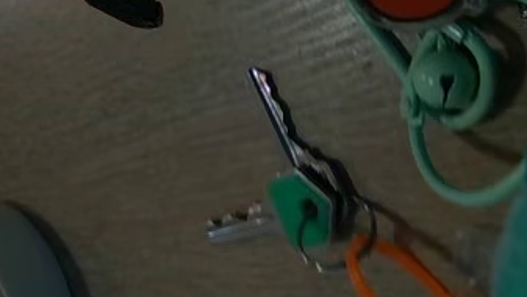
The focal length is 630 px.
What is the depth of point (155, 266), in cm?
21.0
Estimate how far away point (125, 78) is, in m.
0.198
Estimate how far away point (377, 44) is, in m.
0.141
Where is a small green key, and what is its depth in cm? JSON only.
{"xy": [299, 202], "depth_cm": 15.8}
